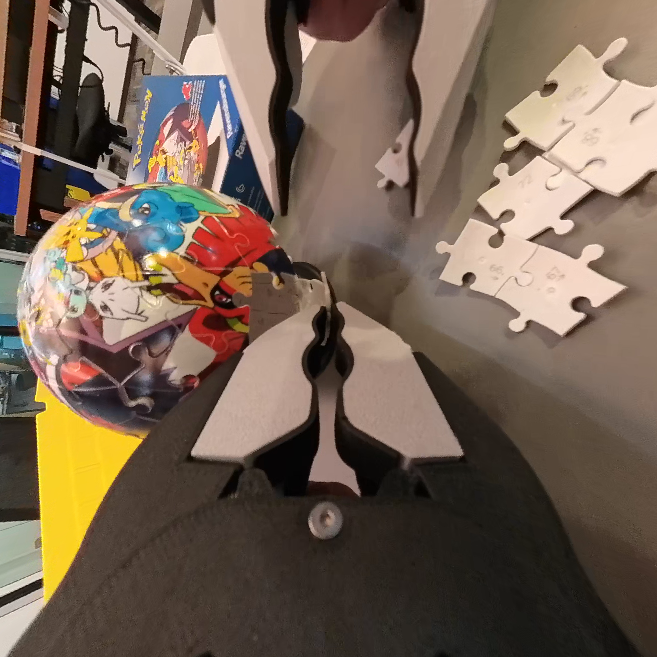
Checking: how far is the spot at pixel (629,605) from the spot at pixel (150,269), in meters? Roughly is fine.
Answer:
That's roughly 0.19 m.
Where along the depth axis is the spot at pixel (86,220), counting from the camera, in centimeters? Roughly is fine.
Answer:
It's 10 cm away.
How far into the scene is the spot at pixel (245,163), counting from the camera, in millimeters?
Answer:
Somewhere near 191 mm.
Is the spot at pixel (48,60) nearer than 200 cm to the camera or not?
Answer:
yes
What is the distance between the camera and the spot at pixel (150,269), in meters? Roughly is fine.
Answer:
Close to 0.09 m.
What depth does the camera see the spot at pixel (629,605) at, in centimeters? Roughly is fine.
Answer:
Close to 9 cm.
